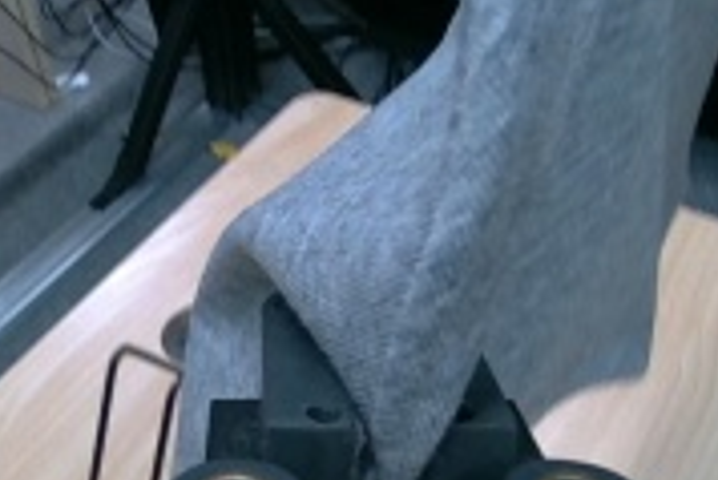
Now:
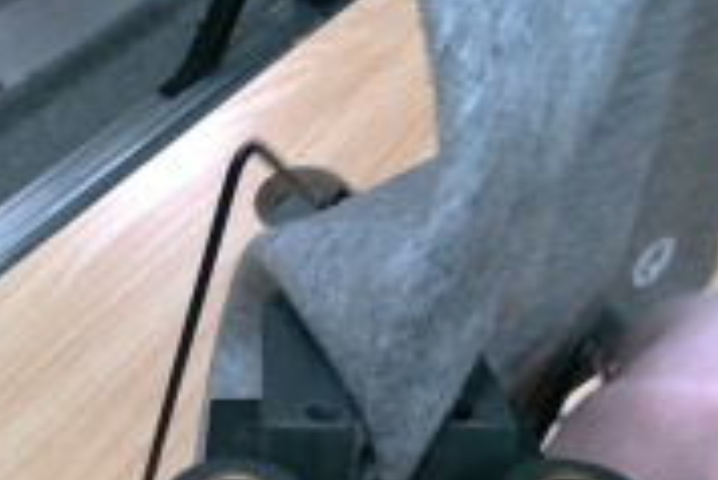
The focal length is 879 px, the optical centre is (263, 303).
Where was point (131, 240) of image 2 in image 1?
[62, 379]
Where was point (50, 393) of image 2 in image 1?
out of view
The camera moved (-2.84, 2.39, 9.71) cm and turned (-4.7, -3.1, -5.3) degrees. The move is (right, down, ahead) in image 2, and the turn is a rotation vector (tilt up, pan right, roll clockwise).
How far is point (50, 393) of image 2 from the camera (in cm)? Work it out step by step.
Match in image 1: out of view, so can't triangulate
Depth by eye: about 38.2 cm
